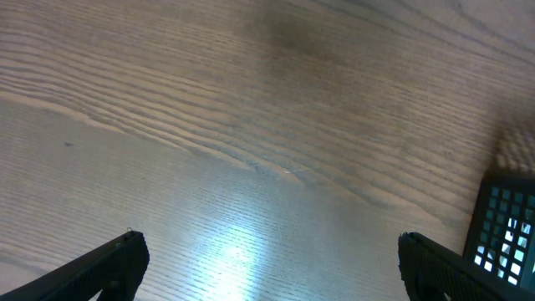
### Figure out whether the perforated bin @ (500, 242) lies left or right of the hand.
right

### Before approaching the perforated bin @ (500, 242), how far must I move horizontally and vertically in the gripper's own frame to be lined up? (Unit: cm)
right 23.6 centimetres, then down 13.2 centimetres

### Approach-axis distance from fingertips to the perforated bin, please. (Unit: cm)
13.5 centimetres

